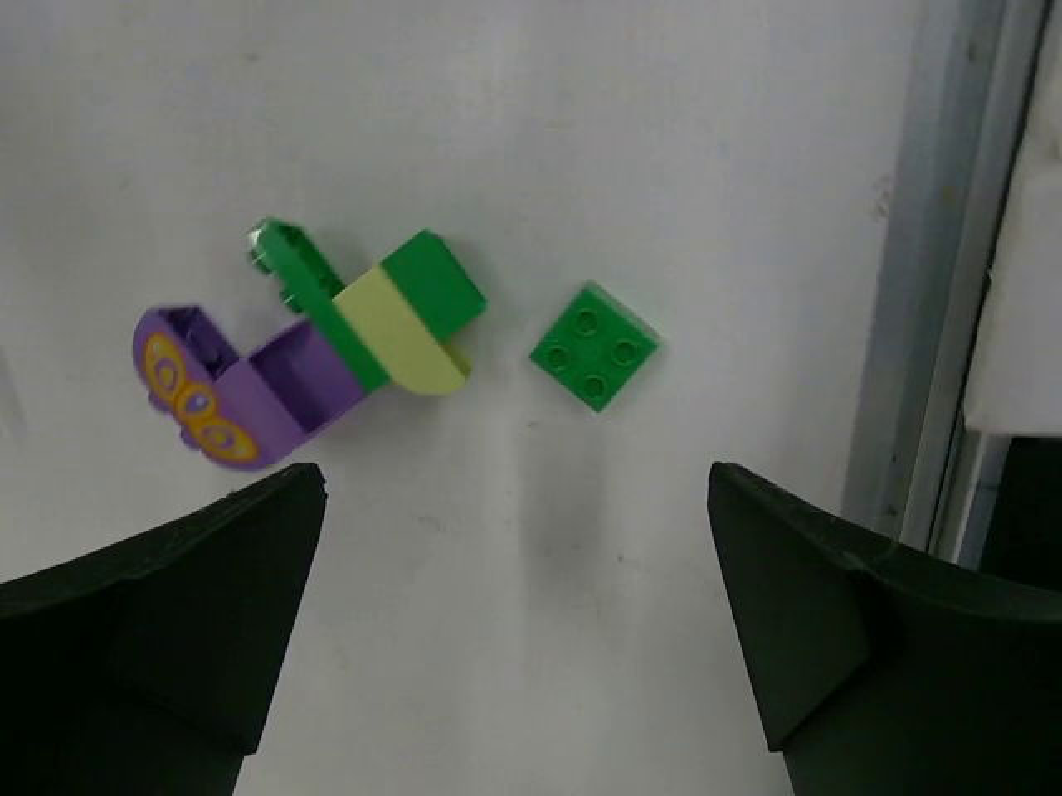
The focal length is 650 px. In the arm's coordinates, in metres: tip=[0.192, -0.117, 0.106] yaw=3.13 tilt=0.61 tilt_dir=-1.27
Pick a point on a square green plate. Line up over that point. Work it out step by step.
Square green plate: pixel (594, 345)
Where the gripper would land: (566, 386)
Gap right in the picture ≈ 0.009 m
Gap up in the picture ≈ 0.015 m
Picture right, in the arm's axes = (cos(yaw), sin(yaw)) = (cos(3.13), sin(3.13)) = (-1.000, 0.012)
Picture up, in the arm's axes = (-sin(yaw), cos(yaw)) = (-0.012, -1.000)
Move = gap right · picture right + gap up · picture up = 0.009 · (-1.000, 0.012) + 0.015 · (-0.012, -1.000) = (-0.009, -0.015) m
New position = tip + move = (0.192, -0.117) + (-0.009, -0.015) = (0.183, -0.132) m
Length of the move = √((-0.009)² + (-0.015)²) = 0.017 m
Lined up before moving (within 0.02 m)? 0.017 < 0.02, so yes
